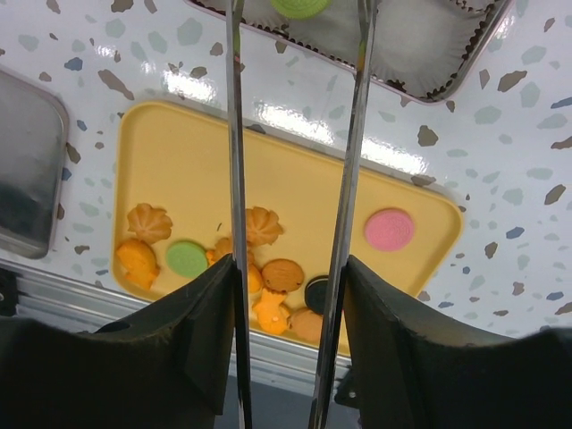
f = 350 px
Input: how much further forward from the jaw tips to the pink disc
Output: 11.8 cm.
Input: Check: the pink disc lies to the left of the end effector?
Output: No.
